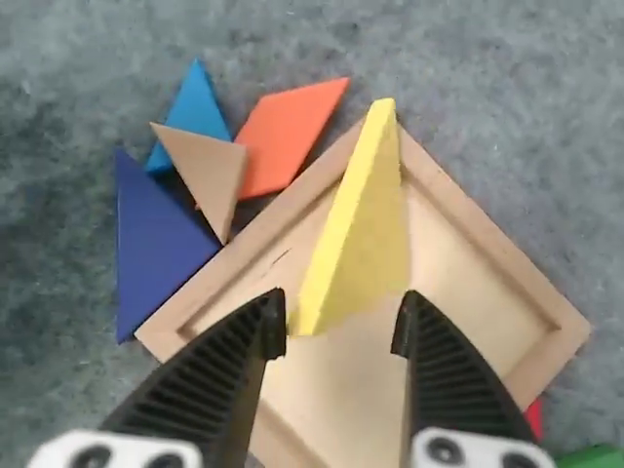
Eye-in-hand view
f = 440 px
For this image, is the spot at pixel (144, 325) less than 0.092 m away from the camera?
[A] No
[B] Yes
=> A
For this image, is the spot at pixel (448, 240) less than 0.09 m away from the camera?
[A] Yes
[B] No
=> B
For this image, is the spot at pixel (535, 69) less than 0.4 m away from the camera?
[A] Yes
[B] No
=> A
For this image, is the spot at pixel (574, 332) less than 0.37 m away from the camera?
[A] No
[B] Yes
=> B
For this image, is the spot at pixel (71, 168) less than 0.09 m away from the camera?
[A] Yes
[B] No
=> B
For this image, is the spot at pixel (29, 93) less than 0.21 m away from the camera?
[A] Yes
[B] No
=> A
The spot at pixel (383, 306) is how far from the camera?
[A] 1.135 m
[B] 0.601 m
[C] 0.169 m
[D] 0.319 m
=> C
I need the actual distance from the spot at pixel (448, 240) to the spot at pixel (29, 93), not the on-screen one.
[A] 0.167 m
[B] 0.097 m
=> A
